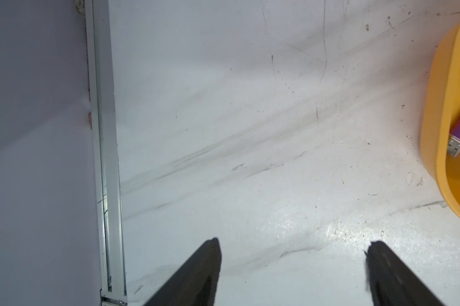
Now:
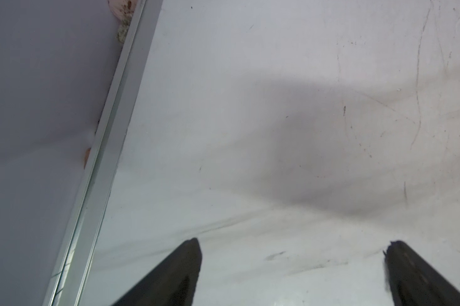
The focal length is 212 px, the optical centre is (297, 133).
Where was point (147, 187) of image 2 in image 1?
[142, 135]
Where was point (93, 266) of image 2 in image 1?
[122, 191]
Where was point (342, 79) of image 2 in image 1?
[268, 32]
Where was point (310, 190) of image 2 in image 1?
[255, 121]
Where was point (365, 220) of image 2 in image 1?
[292, 136]
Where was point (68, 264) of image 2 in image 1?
[105, 194]
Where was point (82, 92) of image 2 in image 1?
[66, 67]
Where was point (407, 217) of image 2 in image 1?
[318, 130]
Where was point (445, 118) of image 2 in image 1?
[343, 56]
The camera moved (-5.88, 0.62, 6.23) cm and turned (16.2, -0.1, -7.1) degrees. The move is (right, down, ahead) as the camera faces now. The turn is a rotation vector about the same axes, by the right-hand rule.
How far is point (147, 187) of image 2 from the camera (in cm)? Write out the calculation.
Match in image 1: (142, 135)
Lens distortion: small
Without the rotation = (142, 135) rotated by (-16.2, 0.1, 7.1) degrees = (135, 176)
Shift in x = 135 - 147 = -12 px
Pixels from centre = 135 - 297 = -162 px
Depth = (focal length * move right - pixels from centre * move ahead) / shift = (212 * (-5.88) - (-162) * 6.23) / (-12) = (-1246.56 - (-1009.26)) / (-12) = -237.3 / (-12) = 19.8 cm
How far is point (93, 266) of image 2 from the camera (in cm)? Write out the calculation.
Match in image 1: (122, 191)
Lens distortion: small, but non-square pixels can throw off triangulation
Depth by eye ≈ 19.0 cm
